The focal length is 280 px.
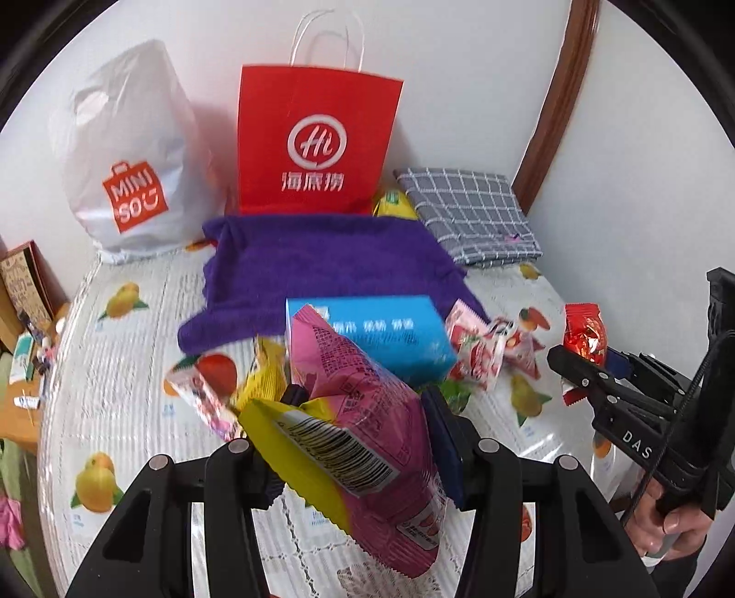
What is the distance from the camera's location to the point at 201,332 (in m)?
0.26

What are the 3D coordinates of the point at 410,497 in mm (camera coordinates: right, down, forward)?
(16, 58, 78)

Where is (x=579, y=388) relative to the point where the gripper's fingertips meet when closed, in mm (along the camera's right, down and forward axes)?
(144, 11, 12)

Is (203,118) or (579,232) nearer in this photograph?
(203,118)

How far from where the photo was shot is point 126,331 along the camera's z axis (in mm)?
255

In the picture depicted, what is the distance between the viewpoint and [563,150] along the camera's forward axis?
493 mm

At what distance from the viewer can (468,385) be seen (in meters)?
0.31

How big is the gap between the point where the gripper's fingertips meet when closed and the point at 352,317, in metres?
0.14

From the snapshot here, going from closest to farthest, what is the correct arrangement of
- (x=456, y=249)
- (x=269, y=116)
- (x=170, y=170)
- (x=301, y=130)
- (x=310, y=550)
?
(x=310, y=550)
(x=170, y=170)
(x=269, y=116)
(x=301, y=130)
(x=456, y=249)

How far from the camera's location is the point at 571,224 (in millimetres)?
542

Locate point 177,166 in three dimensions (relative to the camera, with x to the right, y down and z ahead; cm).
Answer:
(-23.7, -19.5, 26.3)

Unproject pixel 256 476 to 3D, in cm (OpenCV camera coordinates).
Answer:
(-3.0, 4.4, 6.7)

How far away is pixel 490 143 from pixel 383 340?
60.2 centimetres

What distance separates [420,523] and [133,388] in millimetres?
294

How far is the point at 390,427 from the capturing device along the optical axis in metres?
0.08

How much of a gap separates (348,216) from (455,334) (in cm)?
26.0

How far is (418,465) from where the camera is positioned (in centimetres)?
8.2

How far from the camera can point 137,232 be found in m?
0.29

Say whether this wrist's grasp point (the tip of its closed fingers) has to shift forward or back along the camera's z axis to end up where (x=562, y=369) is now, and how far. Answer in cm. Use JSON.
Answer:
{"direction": "forward", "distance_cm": 2.3}

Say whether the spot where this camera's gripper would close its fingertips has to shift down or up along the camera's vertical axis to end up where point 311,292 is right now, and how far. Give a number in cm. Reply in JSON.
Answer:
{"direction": "up", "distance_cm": 6.9}

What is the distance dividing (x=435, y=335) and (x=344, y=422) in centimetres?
20.8

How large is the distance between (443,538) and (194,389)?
0.26 m

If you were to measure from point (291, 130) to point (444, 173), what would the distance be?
1.129 ft

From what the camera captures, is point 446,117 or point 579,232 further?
point 579,232

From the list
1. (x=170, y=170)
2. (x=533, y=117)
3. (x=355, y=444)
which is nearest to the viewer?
(x=355, y=444)

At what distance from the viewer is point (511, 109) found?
1.528ft

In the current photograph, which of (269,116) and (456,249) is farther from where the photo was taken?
(456,249)
